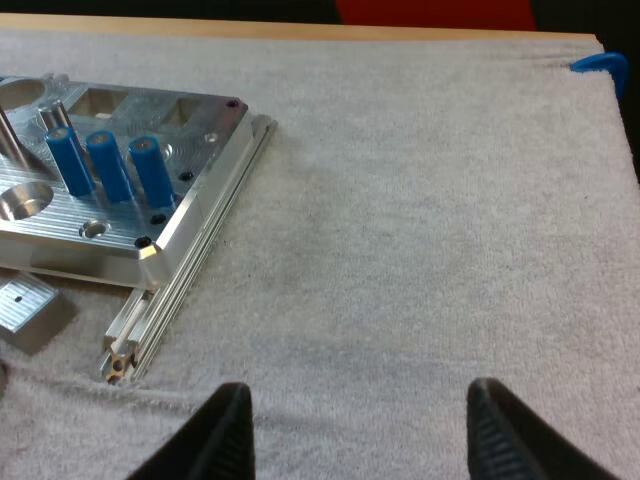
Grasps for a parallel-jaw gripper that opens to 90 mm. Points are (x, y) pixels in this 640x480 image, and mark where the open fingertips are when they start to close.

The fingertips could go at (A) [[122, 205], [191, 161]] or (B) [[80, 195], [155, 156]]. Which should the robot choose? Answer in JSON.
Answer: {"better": "A", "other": "slips"}

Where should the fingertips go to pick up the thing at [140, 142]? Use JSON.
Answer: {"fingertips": [[144, 199], [168, 163]]}

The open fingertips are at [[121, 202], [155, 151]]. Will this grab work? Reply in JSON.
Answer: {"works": false, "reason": "blocked"}

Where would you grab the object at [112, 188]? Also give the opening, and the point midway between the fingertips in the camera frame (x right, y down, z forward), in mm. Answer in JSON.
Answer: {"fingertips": [[93, 202], [128, 150]], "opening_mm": 56, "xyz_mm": [-146, -50, 414]}

